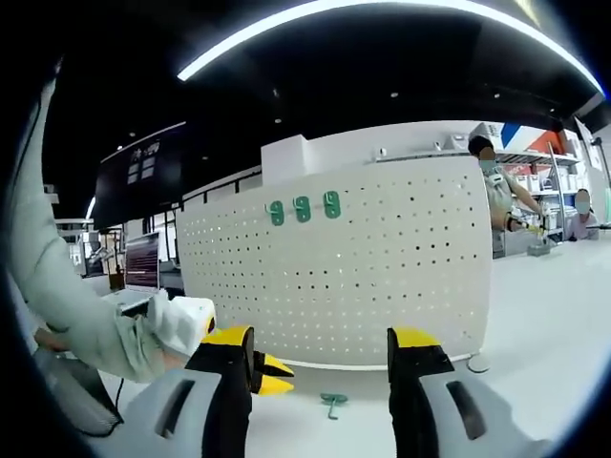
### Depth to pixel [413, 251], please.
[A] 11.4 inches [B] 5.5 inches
[A]

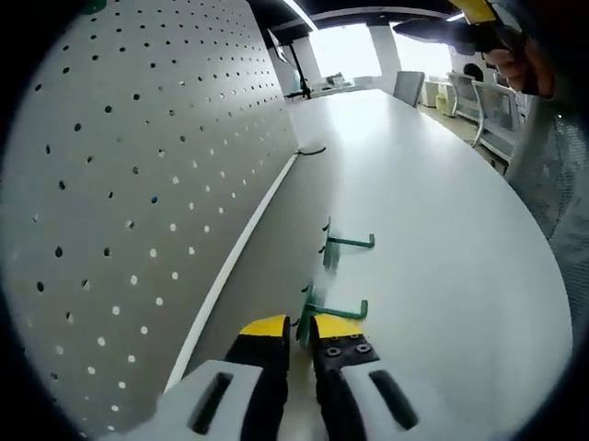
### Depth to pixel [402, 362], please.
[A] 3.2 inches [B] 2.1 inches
[A]

